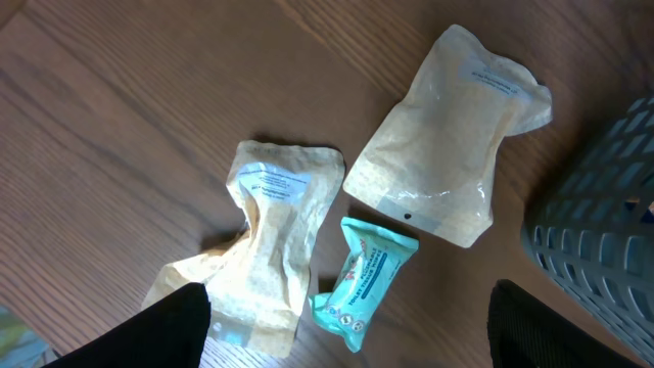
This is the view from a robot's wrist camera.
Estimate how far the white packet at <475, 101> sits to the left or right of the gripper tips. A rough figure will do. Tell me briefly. From here, 14 cm right.
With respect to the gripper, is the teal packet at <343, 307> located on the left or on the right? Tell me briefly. That's right.
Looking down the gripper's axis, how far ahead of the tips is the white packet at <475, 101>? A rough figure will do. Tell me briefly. Roughly 26 cm ahead of the tips.
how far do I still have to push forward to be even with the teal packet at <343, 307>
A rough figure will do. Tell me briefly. 17 cm more.
